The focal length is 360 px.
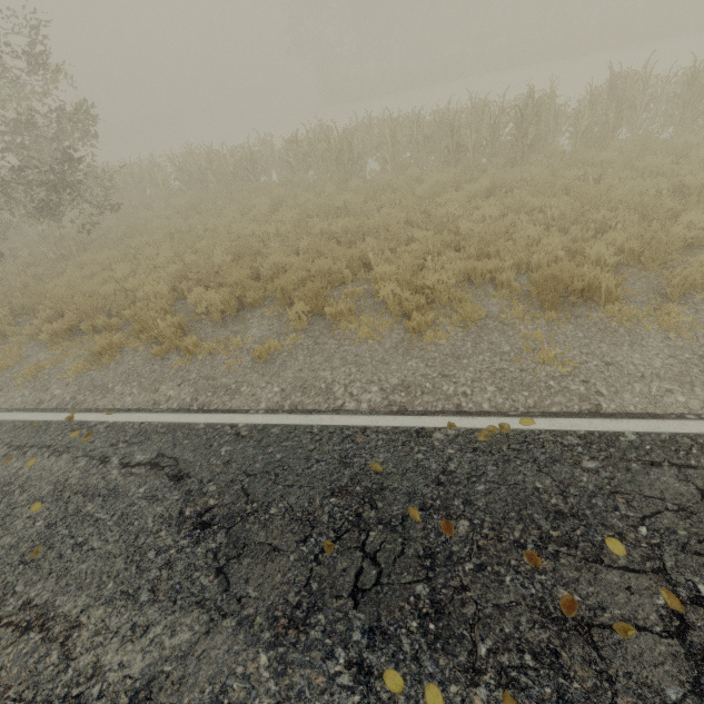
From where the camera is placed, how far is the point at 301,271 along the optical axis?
25.6 feet

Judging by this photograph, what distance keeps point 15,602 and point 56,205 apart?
11992 mm

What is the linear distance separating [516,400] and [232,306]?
540 centimetres

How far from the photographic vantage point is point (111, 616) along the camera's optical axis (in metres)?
3.16

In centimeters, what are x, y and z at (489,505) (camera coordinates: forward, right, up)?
(327, 127, -141)

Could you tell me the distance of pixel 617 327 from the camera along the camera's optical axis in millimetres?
4904

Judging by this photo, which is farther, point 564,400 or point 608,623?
point 564,400

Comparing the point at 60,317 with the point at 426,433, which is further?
the point at 60,317

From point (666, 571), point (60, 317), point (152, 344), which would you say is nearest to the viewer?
point (666, 571)

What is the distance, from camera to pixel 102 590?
3357 millimetres

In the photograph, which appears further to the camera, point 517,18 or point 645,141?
point 517,18

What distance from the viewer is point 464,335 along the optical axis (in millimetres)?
5425

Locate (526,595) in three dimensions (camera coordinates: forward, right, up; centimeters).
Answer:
(270, 132, -184)

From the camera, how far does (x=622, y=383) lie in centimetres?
420

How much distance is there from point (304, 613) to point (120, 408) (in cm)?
449

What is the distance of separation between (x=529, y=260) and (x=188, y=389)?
21.0ft

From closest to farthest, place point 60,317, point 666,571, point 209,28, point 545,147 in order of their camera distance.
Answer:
1. point 666,571
2. point 60,317
3. point 545,147
4. point 209,28

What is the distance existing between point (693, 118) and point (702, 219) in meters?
6.49

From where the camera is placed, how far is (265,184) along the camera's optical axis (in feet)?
43.8

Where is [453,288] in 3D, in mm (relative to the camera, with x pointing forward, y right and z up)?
(5992, 1704, 1069)

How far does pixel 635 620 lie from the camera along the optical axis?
2.47 m

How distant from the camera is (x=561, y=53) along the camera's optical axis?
2670 centimetres

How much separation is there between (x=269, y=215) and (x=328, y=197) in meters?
2.32
